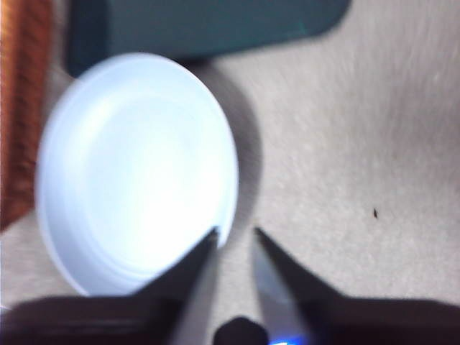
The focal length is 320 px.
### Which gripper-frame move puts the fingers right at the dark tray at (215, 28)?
left by 0.6 in, up by 3.3 in, forward by 6.8 in

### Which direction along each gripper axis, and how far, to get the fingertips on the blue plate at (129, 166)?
left by 3.7 in, down by 1.0 in, forward by 6.4 in

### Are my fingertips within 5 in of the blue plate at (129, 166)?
no

